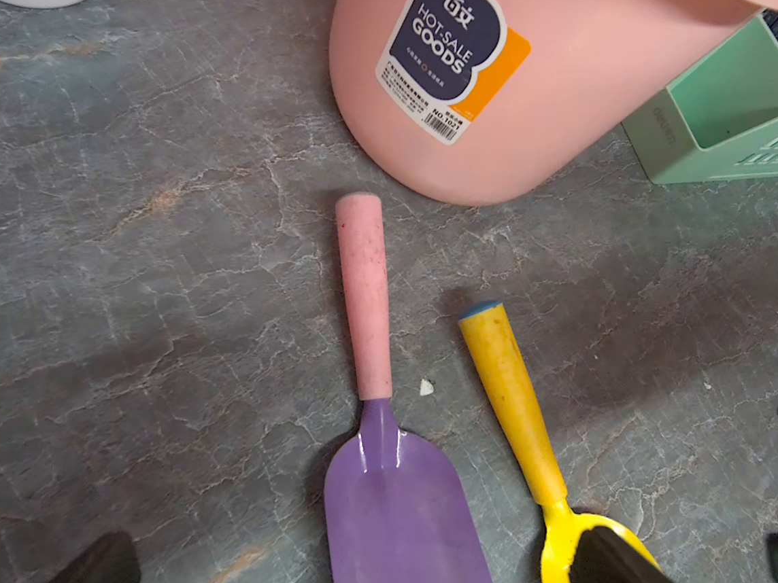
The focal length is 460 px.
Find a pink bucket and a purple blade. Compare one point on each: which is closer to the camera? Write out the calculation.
Pink bucket: pixel (526, 8), depth ≈ 16.8 cm
Purple blade: pixel (412, 579), depth ≈ 20.2 cm
Comparison: 16.8 < 20.2
Answer: pink bucket
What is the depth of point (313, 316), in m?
0.246
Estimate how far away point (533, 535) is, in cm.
24.2
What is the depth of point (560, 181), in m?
0.349
